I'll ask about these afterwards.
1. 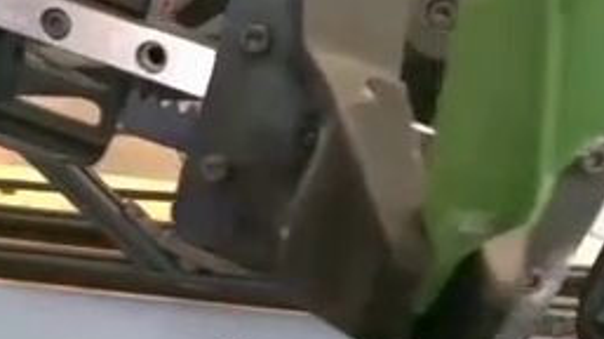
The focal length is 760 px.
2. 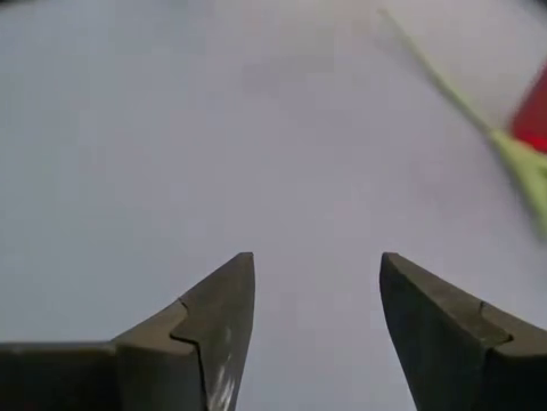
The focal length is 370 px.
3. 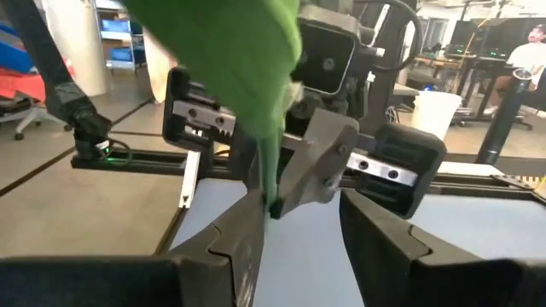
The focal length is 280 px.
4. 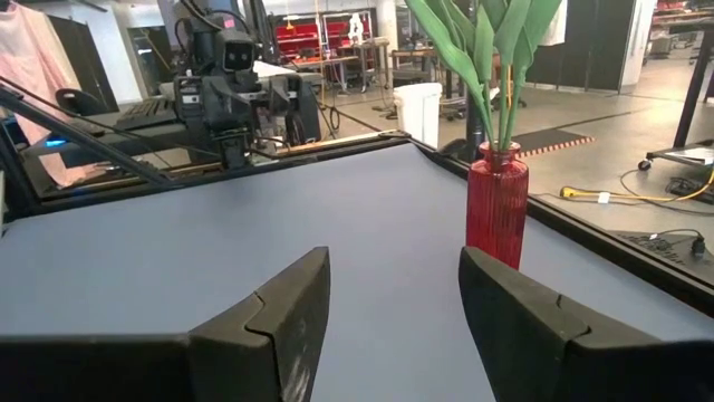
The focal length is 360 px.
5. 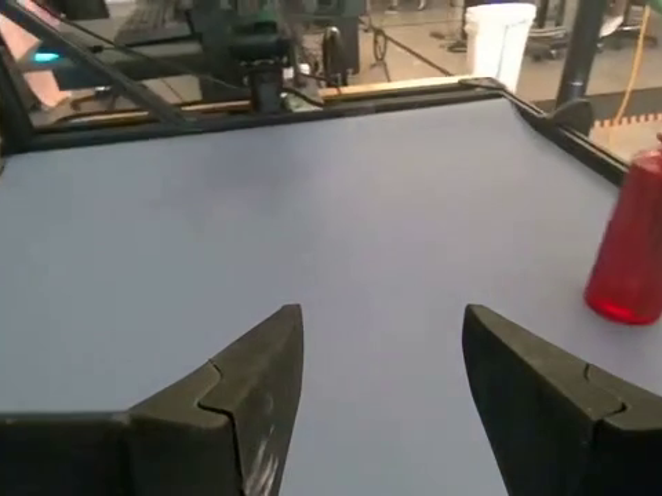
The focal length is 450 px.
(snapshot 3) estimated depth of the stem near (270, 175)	0.108 m
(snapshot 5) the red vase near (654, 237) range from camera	0.271 m
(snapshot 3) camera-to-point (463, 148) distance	3.225 m
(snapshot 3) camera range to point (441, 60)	4.318 m
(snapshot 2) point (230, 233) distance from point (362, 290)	0.110 m
